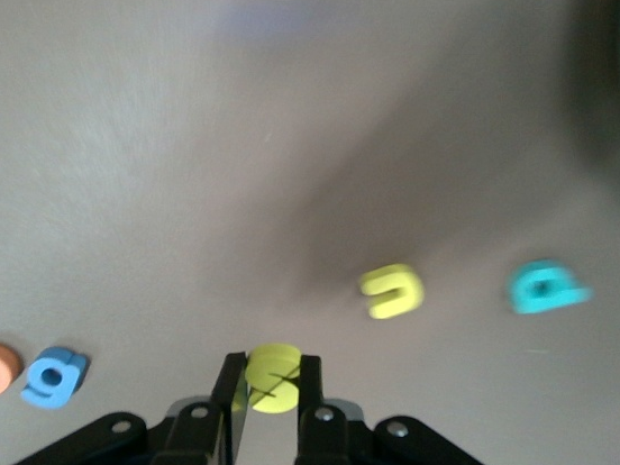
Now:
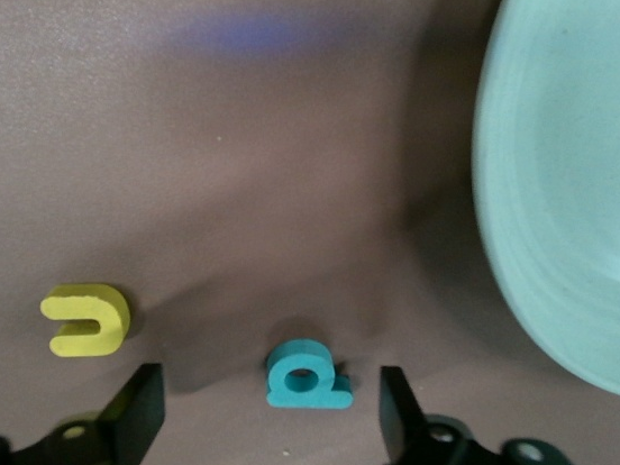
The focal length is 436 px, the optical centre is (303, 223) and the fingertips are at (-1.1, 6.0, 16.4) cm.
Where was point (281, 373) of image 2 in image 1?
[520, 289]
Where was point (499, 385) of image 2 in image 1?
out of view
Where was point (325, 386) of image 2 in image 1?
[561, 289]
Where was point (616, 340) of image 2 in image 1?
out of view
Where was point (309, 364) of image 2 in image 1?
[541, 276]
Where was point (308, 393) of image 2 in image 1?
[549, 297]
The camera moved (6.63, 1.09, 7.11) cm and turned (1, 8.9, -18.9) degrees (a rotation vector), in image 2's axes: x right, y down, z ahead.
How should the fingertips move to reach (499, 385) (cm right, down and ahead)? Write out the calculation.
Same point in image 1: out of view, so can't triangulate
Depth ~ 17.0 cm
Right of the camera = (x - centre x) * depth / focal length = (499 - 303) * 17.0 / 436 = 7.6 cm
Down from the camera = (y - centre y) * depth / focal length = (385 - 223) * 17.0 / 436 = 6.3 cm
Offset = (right, down, depth) - fingertips = (7.6, 6.3, 17.0) - (-1.1, 6.0, 16.4) = (8.7, 0.3, 0.6) cm
Is that point where the fingertips would close? no
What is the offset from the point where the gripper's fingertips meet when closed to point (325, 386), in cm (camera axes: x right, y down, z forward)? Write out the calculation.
Same point in image 1: (561, 289)
Lens distortion: small
Corrected for the turn = (561, 289) rotated by (-1, -8.9, 18.9) degrees = (445, 356)
Disparity in x = 445 - 325 = 120 px
Pixels from centre = 445 - 303 = 142 px
Depth = (focal length * move right - pixels from centre * move ahead) / disparity = (436 * 6.63 - 142 * 7.11) / 120 = (2890.68 - 1009.62) / 120 = 1881.06 / 120 = 15.7 cm
Right of the camera = (x - centre x) * depth / focal length = (325 - 303) * 15.7 / 436 = 0.8 cm
Down from the camera = (y - centre y) * depth / focal length = (386 - 223) * 15.7 / 436 = 5.9 cm
Offset = (right, down, depth) - fingertips = (0.8, 5.9, 15.7) - (-1.1, 6.0, 16.4) = (1.9, -0.1, -0.7) cm
Is that point where the fingertips would close? yes
